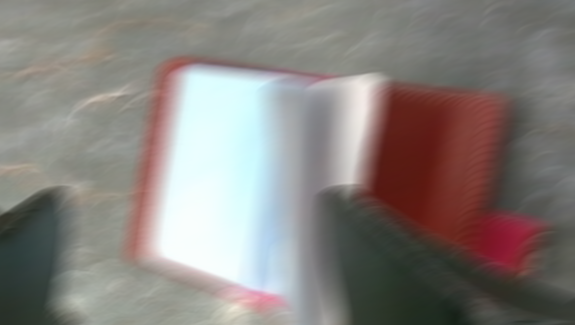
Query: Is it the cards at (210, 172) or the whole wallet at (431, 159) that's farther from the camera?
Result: Looking at the cards at (210, 172) and the whole wallet at (431, 159), the one further back is the cards.
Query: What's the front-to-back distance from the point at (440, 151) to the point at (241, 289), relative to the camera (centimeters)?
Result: Along the viewing axis, the point at (241, 289) lies beyond the point at (440, 151) by 3.6 centimetres.
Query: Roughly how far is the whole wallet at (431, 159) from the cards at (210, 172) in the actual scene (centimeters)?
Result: From the whole wallet at (431, 159) to the cards at (210, 172) it is 9.8 centimetres.
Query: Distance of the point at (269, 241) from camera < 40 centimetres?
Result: yes
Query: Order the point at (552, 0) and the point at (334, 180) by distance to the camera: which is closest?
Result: Comparing the point at (552, 0) and the point at (334, 180), the smaller distance from the camera belongs to the point at (334, 180).
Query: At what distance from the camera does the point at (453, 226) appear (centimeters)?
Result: The distance from the camera to the point at (453, 226) is 21.3 centimetres.
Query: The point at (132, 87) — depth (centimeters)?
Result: The distance between the lens and the point at (132, 87) is 29.2 centimetres.
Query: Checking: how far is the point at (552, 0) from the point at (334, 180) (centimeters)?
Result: The point at (334, 180) lies at a distance from the point at (552, 0) of about 10.7 centimetres.
